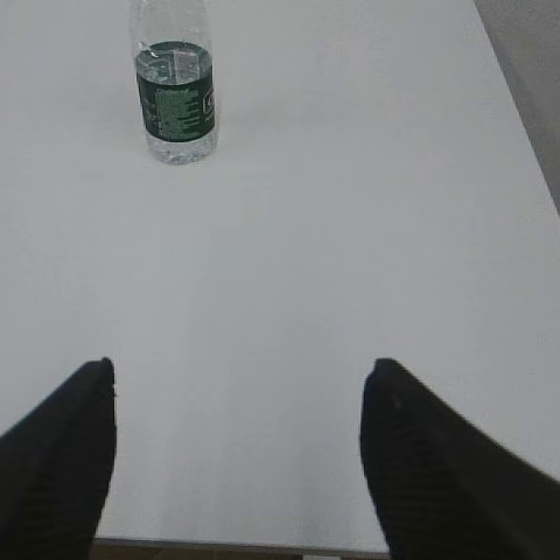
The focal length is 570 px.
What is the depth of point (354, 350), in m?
0.378
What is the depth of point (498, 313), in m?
0.397
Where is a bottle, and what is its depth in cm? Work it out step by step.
Pixel: (172, 46)
Endpoints: (137, 84), (212, 76)
Apparent span = √((212 − 137)² + (84 − 76)²) = 75 px
Physical span ≈ 5.6 cm
Depth = focal length × physical span / apparent span = 570 × 5.6 / 75 = 42.6 cm
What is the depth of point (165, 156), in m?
0.480
